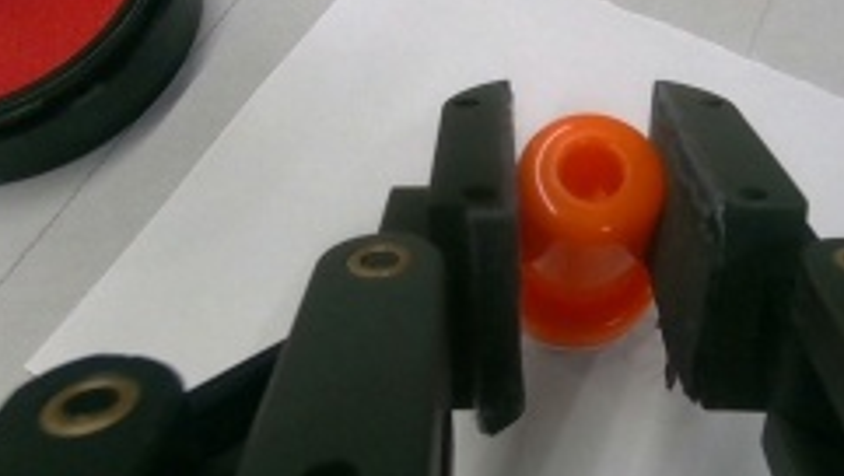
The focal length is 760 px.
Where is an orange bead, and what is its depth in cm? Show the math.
Pixel: (586, 166)
Endpoints: (591, 117), (591, 344)
Size in the image = 344 - 117 = 227 px
Actual size ≈ 3.2 cm
Distance from the camera = focal length * actual size / size in the image = 760 * 3.2 / 227 = 10.7 cm
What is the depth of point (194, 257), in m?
0.121
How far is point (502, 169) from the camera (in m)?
0.085
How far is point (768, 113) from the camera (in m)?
0.133
